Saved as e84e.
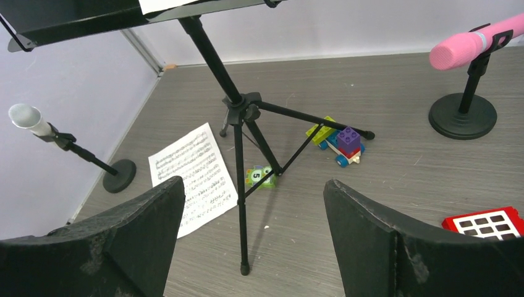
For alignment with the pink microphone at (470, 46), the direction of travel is right.
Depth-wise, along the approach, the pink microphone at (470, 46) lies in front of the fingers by 0.247 metres.
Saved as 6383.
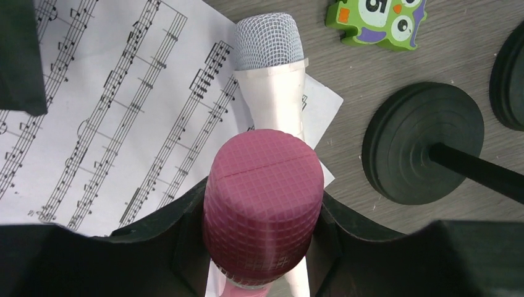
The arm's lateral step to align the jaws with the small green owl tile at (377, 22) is 0.084 metres to the right.
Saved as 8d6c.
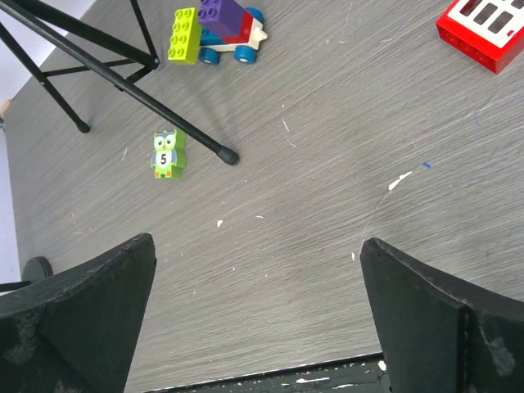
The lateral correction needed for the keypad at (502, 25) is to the right.
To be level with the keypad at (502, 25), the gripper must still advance 0.201 metres.
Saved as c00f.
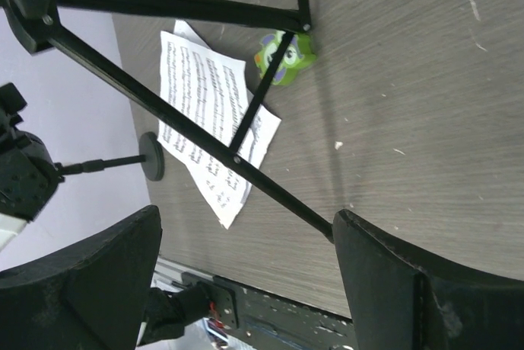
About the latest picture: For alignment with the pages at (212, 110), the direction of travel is left.
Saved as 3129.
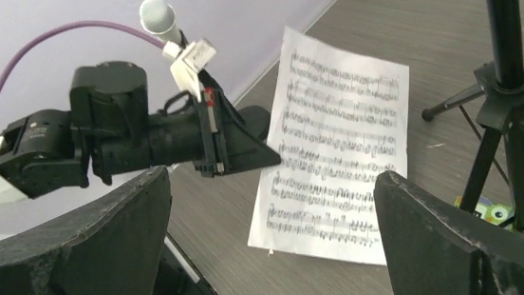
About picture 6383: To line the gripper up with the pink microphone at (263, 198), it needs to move 0.003 metres to the right.
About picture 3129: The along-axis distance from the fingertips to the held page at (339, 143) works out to 0.258 metres.
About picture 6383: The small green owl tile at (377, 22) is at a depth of 0.186 metres.
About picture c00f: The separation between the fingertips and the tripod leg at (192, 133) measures 0.111 metres.
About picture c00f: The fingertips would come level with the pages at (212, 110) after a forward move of 0.317 metres.
